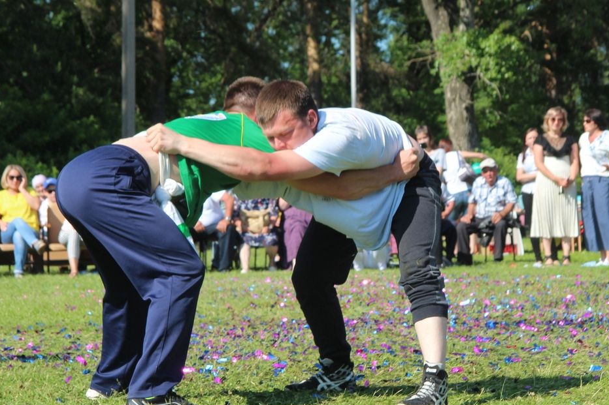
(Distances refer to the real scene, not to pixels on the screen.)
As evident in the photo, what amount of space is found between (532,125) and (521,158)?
91.5ft

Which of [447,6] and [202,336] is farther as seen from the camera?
[447,6]

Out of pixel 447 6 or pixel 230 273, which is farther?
pixel 447 6

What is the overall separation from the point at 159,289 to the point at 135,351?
0.81m

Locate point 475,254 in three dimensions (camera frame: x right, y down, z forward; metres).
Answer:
(3.16, 0.95, 19.14)

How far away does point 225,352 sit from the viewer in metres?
7.40

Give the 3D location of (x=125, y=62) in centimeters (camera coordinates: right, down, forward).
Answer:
(-382, -298, 2241)

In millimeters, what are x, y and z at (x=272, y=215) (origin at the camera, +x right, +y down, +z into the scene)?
(-489, 203, 16124)

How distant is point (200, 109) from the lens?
5538cm

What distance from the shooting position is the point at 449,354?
23.0ft

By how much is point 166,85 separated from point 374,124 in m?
35.2

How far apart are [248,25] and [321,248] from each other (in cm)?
3386

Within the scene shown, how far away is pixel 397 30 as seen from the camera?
151 ft

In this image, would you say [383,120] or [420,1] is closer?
[383,120]

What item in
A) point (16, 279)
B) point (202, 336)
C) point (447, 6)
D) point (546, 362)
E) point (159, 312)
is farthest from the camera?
point (447, 6)

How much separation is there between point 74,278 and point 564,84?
1138 inches

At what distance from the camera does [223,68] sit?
3757 cm

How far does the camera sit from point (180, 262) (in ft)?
16.7

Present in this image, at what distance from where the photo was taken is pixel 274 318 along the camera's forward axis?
30.8 ft

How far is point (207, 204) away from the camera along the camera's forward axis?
16198 mm

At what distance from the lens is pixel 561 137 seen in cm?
1403

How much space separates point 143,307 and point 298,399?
3.22 feet

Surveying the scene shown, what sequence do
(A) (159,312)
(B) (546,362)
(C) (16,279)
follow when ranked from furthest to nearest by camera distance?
(C) (16,279)
(B) (546,362)
(A) (159,312)
